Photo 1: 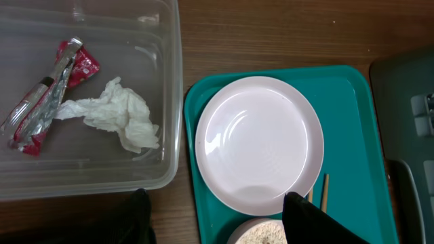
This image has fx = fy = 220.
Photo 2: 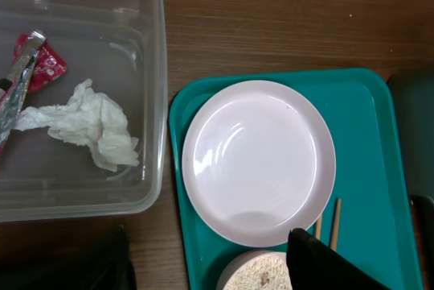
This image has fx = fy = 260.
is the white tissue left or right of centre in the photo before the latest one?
left
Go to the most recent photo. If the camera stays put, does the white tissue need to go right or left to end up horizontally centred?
right
